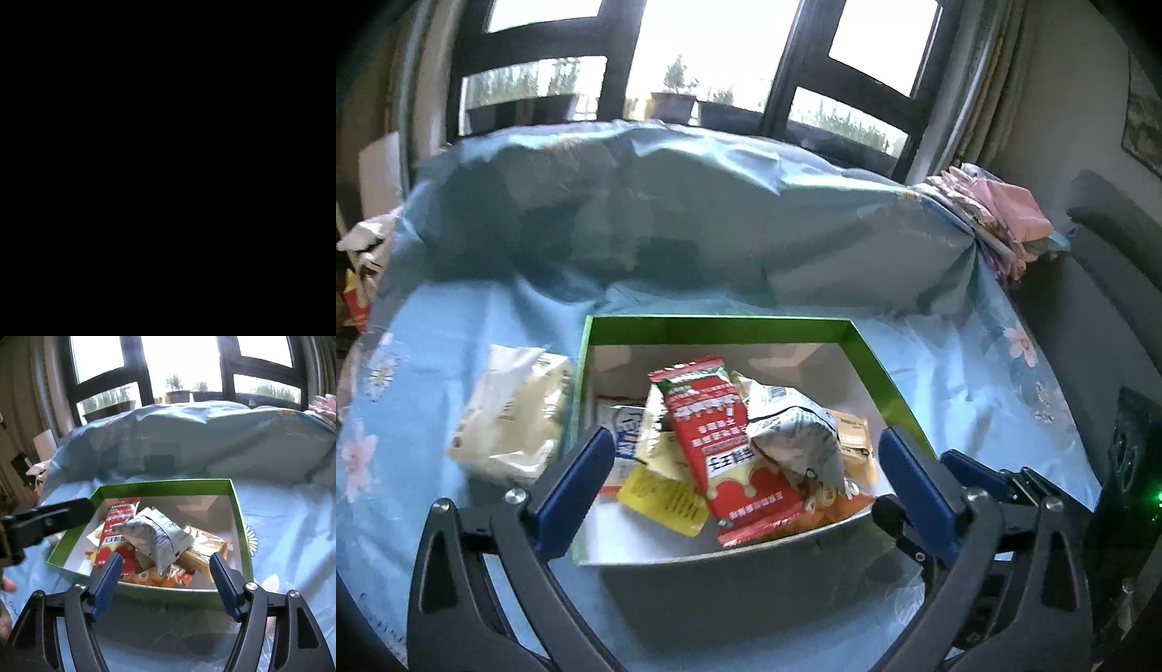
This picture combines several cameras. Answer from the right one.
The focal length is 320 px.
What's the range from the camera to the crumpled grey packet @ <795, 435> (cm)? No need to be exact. 19 cm
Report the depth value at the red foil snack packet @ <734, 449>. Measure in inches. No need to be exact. 7 in
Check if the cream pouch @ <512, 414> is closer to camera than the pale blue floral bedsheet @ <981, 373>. yes
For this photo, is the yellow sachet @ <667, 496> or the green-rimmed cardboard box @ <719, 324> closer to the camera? the yellow sachet
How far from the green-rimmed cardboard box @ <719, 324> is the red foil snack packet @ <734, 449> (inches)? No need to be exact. 5 in
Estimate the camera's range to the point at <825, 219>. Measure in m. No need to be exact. 0.47 m
